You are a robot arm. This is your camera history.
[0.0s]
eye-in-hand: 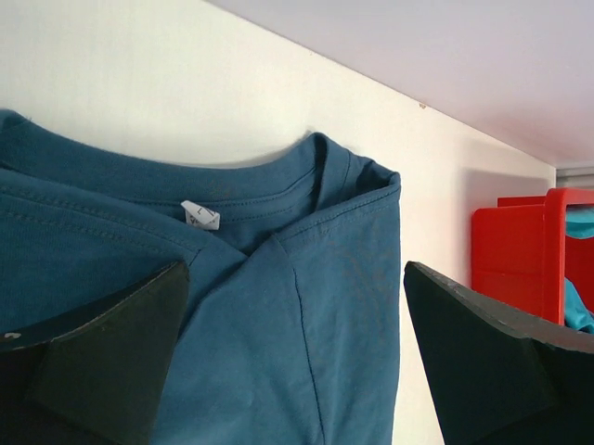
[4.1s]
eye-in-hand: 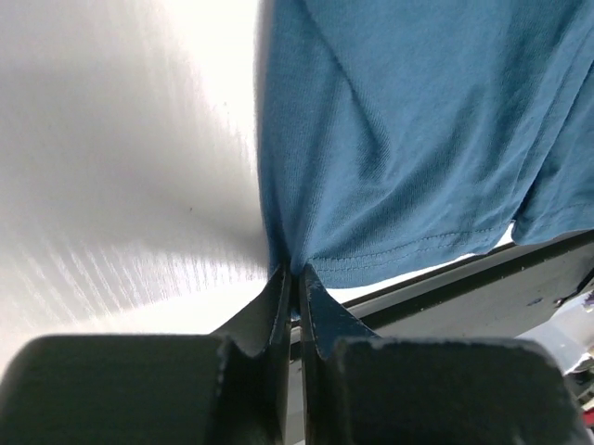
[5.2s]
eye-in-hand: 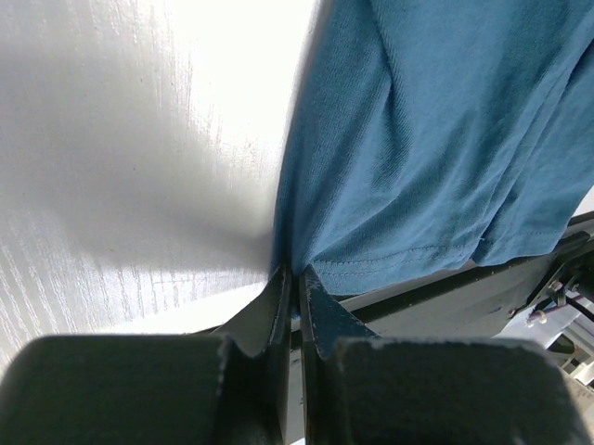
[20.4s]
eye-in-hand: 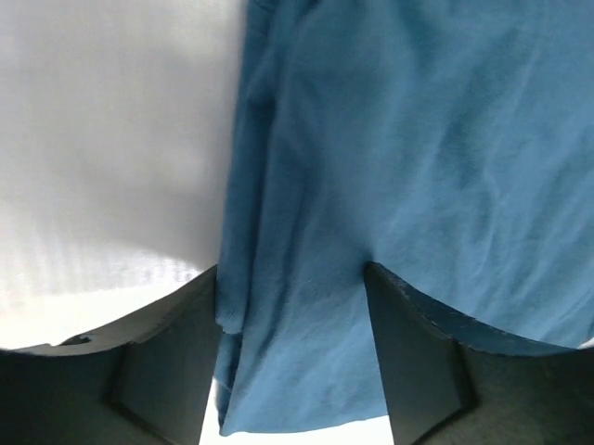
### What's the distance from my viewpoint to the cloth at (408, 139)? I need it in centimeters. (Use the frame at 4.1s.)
about 14.1cm

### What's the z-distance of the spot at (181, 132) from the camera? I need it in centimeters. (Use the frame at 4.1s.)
about 10.0cm

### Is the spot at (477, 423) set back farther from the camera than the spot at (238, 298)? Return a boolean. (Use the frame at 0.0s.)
false

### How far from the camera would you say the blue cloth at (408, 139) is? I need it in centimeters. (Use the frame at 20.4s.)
about 12.5cm

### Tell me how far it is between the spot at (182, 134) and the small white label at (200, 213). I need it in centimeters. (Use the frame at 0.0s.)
about 3.6cm

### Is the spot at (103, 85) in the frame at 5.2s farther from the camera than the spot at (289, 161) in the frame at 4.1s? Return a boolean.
false

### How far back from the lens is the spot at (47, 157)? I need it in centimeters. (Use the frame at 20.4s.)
about 10.4cm

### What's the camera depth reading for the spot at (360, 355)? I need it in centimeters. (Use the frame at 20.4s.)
about 17.5cm

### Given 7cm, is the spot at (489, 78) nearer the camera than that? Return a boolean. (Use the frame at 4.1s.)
false

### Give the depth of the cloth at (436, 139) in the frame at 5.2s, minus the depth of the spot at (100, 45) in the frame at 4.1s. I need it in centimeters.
6.5cm

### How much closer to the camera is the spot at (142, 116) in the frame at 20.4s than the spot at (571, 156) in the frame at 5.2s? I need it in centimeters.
9.8cm

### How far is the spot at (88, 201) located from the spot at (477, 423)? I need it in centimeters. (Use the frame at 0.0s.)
about 14.1cm

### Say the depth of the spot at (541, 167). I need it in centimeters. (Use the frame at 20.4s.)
about 15.3cm

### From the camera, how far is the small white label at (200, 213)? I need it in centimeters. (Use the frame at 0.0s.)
about 16.4cm

